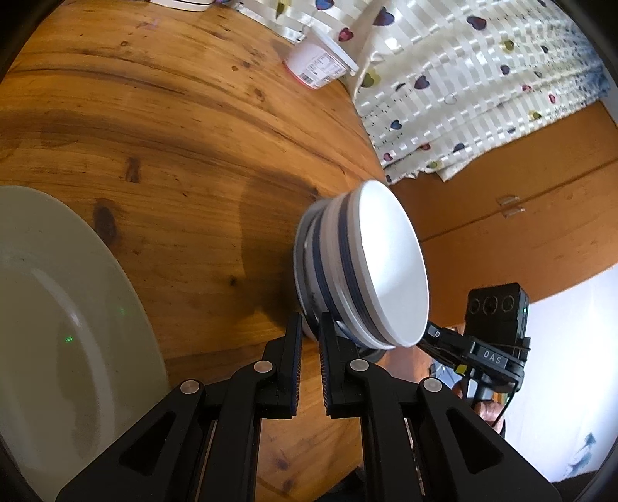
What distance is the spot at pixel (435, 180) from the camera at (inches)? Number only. 36.7
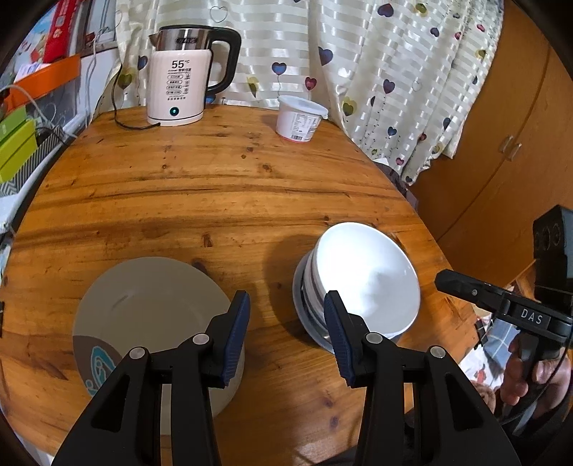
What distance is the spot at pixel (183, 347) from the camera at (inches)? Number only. 2.8
